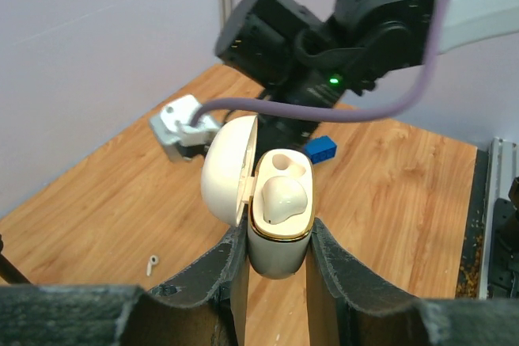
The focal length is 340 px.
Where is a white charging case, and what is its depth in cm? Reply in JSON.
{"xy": [231, 189], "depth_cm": 10.4}
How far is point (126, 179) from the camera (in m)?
0.638
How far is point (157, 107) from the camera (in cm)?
79.9
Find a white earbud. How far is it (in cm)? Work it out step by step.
Position in the image: (285, 195)
Endpoints: (283, 175), (286, 219)
Size in the image = sqrt((286 - 283)^2 + (219 - 175)^2) = 44 px
Actual size: about 1.5 cm
Distance from the camera = focal length * actual size / size in the image = 340 * 1.5 / 44 = 11.6 cm
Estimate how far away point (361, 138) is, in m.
0.766
